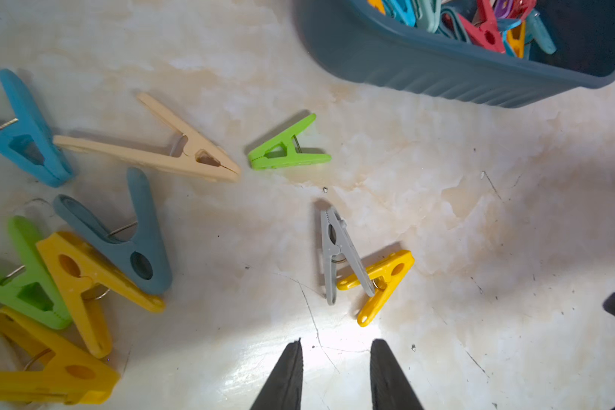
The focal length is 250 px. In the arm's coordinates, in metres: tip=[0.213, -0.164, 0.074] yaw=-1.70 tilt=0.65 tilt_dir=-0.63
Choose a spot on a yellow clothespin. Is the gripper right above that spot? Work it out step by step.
Yellow clothespin: pixel (386, 272)
Going straight down, the gripper lands at: (296, 314)
Gap right in the picture ~ 0.057 m
Gap up in the picture ~ 0.022 m
Picture right, in the arm's axes = (cos(yaw), sin(yaw)) = (cos(-1.70), sin(-1.70)) = (-0.129, -0.992)
Picture up, in the arm's axes = (-sin(yaw), cos(yaw)) = (0.992, -0.129)
Move = gap right * picture right + gap up * picture up = 0.057 * (-0.129, -0.992) + 0.022 * (0.992, -0.129) = (0.014, -0.059) m
Goal = tip + move = (0.213, -0.164) + (0.014, -0.059) = (0.227, -0.223) m
Length of the move = sqrt(0.014**2 + (-0.059)**2) = 0.061 m
Lined up (within 0.02 m)? 0.061 >= 0.02, so no
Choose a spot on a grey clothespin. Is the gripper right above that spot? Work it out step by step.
Grey clothespin: pixel (336, 239)
Going straight down, the gripper lands at: (296, 314)
Gap right in the picture ~ 0.024 m
Gap up in the picture ~ 0.043 m
Picture right, in the arm's axes = (cos(yaw), sin(yaw)) = (cos(-1.70), sin(-1.70)) = (-0.129, -0.992)
Picture up, in the arm's axes = (-sin(yaw), cos(yaw)) = (0.992, -0.129)
Move = gap right * picture right + gap up * picture up = 0.024 * (-0.129, -0.992) + 0.043 * (0.992, -0.129) = (0.040, -0.029) m
Goal = tip + move = (0.213, -0.164) + (0.040, -0.029) = (0.253, -0.193) m
Length of the move = sqrt(0.040**2 + (-0.029)**2) = 0.049 m
Lined up (within 0.02 m)? 0.049 >= 0.02, so no
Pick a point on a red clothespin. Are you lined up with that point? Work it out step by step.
Red clothespin: pixel (484, 35)
Going straight down, the gripper lands at: (296, 314)
Gap right in the picture ~ 0.134 m
Gap up in the picture ~ 0.186 m
Picture right, in the arm's axes = (cos(yaw), sin(yaw)) = (cos(-1.70), sin(-1.70)) = (-0.129, -0.992)
Picture up, in the arm's axes = (-sin(yaw), cos(yaw)) = (0.992, -0.129)
Move = gap right * picture right + gap up * picture up = 0.134 * (-0.129, -0.992) + 0.186 * (0.992, -0.129) = (0.167, -0.157) m
Goal = tip + move = (0.213, -0.164) + (0.167, -0.157) = (0.380, -0.321) m
Length of the move = sqrt(0.167**2 + (-0.157)**2) = 0.229 m
Lined up (within 0.02 m)? 0.229 >= 0.02, so no
